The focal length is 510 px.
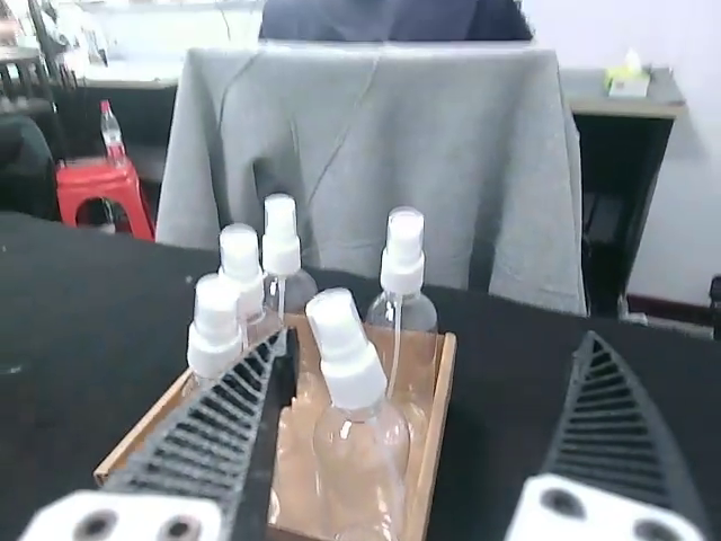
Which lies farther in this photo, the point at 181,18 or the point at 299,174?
the point at 181,18

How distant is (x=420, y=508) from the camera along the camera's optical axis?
0.215 meters

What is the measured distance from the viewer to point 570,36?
4.458 ft

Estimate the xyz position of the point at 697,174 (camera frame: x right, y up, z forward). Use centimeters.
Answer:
(88.1, 23.2, 131.5)

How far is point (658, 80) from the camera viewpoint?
4.246ft

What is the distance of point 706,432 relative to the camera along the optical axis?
0.309 metres

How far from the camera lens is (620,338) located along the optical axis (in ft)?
1.280

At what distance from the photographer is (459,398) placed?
34.0cm

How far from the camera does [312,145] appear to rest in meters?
0.607

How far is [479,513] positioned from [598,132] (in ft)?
4.061

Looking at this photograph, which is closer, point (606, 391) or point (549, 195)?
point (606, 391)

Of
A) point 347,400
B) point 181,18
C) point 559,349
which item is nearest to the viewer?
point 347,400

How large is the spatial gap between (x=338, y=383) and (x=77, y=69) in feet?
6.048

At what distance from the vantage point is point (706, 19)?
118.0 centimetres

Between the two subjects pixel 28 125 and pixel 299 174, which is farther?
pixel 28 125

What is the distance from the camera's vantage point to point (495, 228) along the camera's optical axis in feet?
2.022

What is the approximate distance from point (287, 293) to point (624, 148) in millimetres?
1261

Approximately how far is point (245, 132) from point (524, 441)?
46.5 centimetres

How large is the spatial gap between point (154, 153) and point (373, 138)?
4.312 ft

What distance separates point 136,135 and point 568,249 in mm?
1494

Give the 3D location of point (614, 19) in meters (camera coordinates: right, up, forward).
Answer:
(0.657, 0.619, 1.296)

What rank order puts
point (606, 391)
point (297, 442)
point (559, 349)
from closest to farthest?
point (606, 391) < point (297, 442) < point (559, 349)

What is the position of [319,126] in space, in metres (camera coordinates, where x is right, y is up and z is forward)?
(-0.041, 0.160, 0.595)
